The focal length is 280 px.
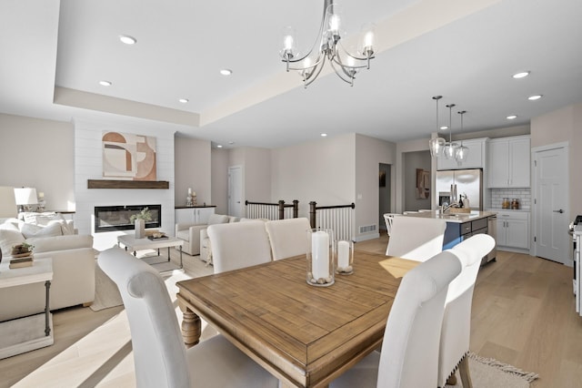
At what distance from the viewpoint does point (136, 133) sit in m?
5.80

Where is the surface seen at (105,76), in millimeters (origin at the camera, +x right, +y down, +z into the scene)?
(-2577, -1640, 3887)

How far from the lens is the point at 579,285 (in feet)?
8.11

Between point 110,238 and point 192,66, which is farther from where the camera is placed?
point 110,238

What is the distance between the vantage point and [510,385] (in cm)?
174

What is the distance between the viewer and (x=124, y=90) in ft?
14.6

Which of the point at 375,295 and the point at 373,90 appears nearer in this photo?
the point at 375,295

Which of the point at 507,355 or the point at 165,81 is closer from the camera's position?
the point at 507,355

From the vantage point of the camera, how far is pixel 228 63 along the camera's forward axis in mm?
3508

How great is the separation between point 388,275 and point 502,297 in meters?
2.52

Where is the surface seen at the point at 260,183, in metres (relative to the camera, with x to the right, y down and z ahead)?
(-0.95, -0.32, 8.66)

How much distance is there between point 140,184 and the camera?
578 cm

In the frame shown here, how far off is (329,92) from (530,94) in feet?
9.24

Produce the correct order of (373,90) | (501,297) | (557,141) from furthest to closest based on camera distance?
(557,141) → (373,90) → (501,297)

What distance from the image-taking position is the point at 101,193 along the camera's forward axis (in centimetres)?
547

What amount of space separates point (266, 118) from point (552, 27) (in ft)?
12.7

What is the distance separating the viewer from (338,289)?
4.47 ft

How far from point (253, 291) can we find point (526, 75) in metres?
3.97

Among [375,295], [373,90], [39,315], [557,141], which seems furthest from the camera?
[557,141]

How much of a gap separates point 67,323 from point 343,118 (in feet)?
15.8

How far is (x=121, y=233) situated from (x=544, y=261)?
25.7ft

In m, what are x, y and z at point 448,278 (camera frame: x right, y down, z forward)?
(0.46, 0.25, 0.81)

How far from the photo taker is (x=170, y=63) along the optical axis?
11.5ft
